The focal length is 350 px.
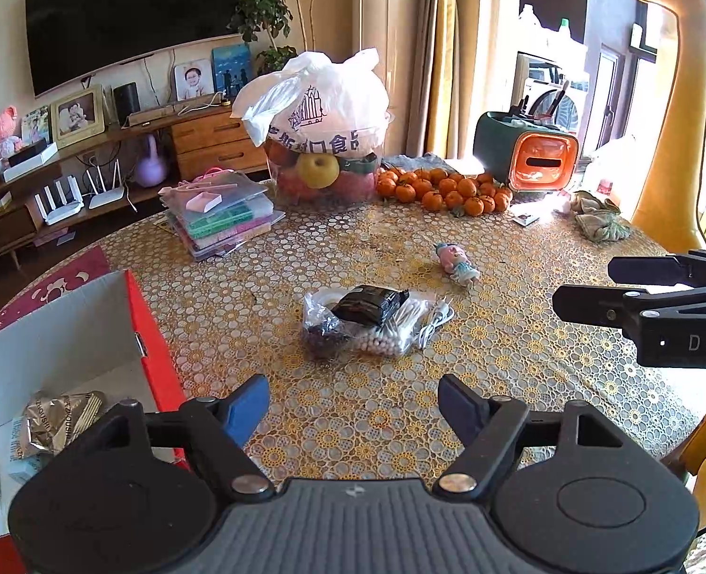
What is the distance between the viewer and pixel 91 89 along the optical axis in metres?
1.215

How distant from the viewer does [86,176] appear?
4.559 feet

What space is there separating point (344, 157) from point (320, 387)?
35.3 cm

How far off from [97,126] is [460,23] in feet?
5.954

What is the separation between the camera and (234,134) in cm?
143.4

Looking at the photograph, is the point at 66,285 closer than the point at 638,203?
Yes

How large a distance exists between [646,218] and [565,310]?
83.6 cm

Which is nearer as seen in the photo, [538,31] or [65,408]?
[65,408]

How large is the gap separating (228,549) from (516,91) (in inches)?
75.40

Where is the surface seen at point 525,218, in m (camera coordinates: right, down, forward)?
(0.301, -0.121, 0.558)

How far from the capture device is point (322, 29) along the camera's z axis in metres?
1.392

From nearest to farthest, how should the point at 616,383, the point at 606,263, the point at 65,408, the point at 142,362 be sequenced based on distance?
the point at 142,362 → the point at 65,408 → the point at 616,383 → the point at 606,263

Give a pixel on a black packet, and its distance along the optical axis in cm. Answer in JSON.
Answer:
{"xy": [369, 304], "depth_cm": 33.7}

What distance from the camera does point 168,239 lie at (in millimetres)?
518

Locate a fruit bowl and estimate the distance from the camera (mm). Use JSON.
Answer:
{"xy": [324, 137], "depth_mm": 471}

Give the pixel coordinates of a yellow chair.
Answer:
(674, 122)

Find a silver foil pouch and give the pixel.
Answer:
[58, 420]

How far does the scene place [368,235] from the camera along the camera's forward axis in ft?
1.702

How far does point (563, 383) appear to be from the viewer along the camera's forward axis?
311mm

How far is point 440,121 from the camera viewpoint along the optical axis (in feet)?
4.783

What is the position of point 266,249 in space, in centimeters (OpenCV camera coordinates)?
(-12.3, -5.4, 49.1)

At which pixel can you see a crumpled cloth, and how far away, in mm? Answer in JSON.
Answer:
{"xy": [599, 221], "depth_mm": 522}
